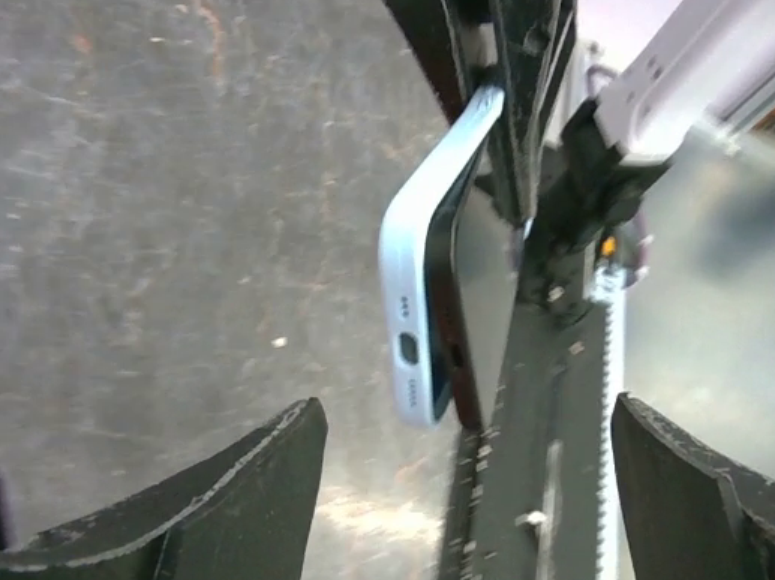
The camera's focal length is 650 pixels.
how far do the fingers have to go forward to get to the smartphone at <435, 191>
5 cm

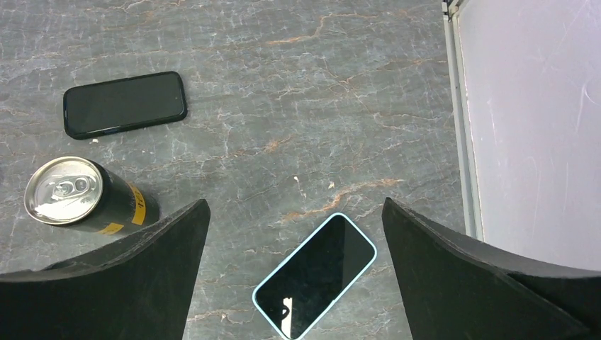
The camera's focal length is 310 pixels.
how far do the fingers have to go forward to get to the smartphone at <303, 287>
4 cm

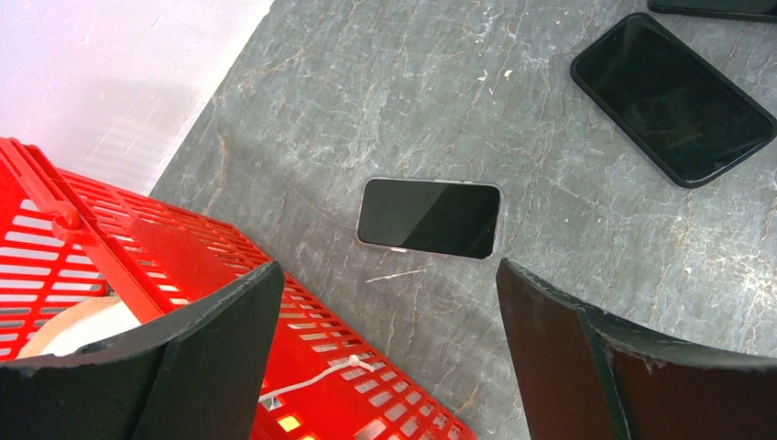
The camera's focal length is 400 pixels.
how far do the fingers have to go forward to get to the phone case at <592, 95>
23 cm

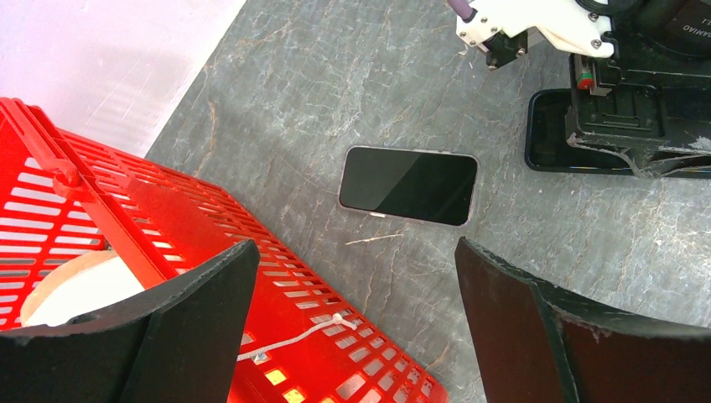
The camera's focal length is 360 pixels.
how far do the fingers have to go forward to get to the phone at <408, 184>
18 cm

